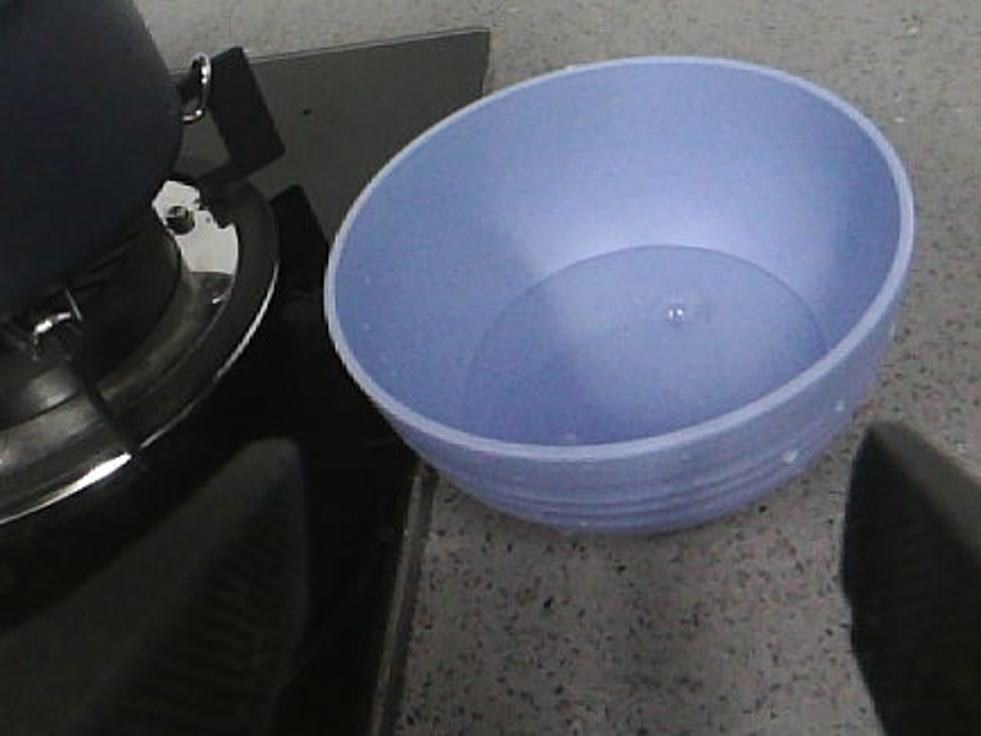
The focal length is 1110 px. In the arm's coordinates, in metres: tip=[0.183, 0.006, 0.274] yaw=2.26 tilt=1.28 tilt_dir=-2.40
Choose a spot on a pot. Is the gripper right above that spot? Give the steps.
Pot: pixel (14, 96)
Where the gripper would land: below the image
Error right in the image ≈ -0.147 m
Error up in the image ≈ 0.171 m
Image right, in the arm's axes = (cos(yaw), sin(yaw)) = (cos(2.26), sin(2.26)) = (-0.636, 0.772)
Image up, in the arm's axes = (-sin(yaw), cos(yaw)) = (-0.772, -0.636)
Move = error right * image right + error up * image up = -0.147 * (-0.636, 0.772) + 0.171 * (-0.772, -0.636) = (-0.039, -0.222) m
Goal = tip + move = (0.183, 0.006) + (-0.039, -0.222) = (0.144, -0.216) m
Length of the move = sqrt((-0.039)^2 + (-0.222)^2) = 0.225 m
Lined up (within 0.02 m)? 0.225 >= 0.02, so no
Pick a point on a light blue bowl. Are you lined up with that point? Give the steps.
Light blue bowl: pixel (612, 295)
Where the gripper would land: below the image
Error right in the image ≈ -0.017 m
Error up in the image ≈ 0.186 m
Image right, in the arm's axes = (cos(yaw), sin(yaw)) = (cos(2.26), sin(2.26)) = (-0.636, 0.772)
Image up, in the arm's axes = (-sin(yaw), cos(yaw)) = (-0.772, -0.636)
Move = error right * image right + error up * image up = -0.017 * (-0.636, 0.772) + 0.186 * (-0.772, -0.636) = (-0.133, -0.131) m
Goal = tip + move = (0.183, 0.006) + (-0.133, -0.131) = (0.050, -0.125) m
Length of the move = sqrt((-0.133)^2 + (-0.131)^2) = 0.187 m
Lined up (within 0.02 m)? 0.187 >= 0.02, so no
